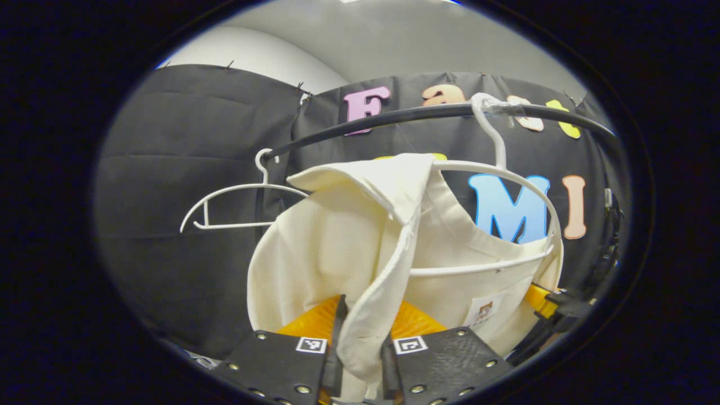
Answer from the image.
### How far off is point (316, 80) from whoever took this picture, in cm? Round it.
164 centimeters

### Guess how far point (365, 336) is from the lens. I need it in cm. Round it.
8 centimeters

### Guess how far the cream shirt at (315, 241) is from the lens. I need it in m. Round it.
0.13 meters

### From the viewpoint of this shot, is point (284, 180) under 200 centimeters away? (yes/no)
Yes

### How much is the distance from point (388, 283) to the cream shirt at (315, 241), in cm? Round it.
7 centimeters

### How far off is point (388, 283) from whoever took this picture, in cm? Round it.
9 centimeters

